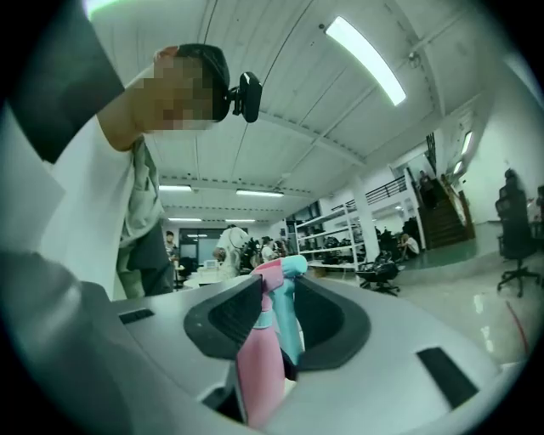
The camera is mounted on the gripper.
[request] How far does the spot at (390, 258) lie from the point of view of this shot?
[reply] 1.875 m
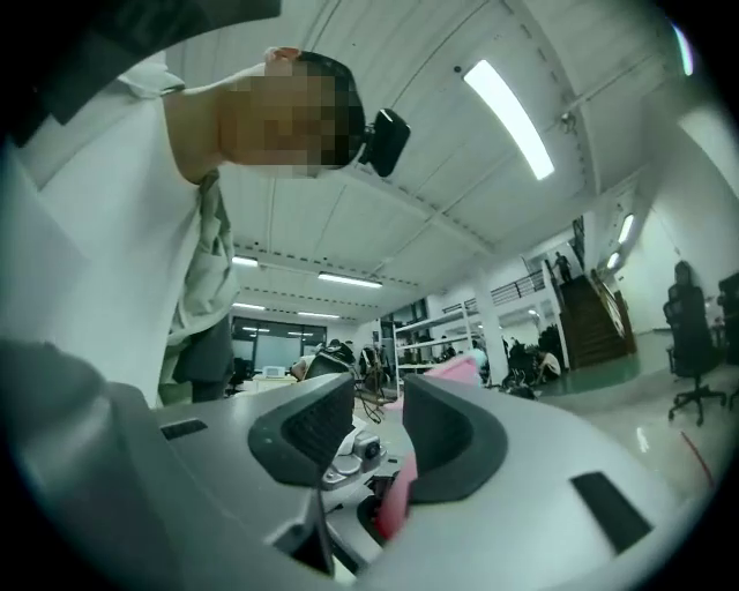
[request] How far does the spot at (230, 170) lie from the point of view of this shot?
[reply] 1.415 m
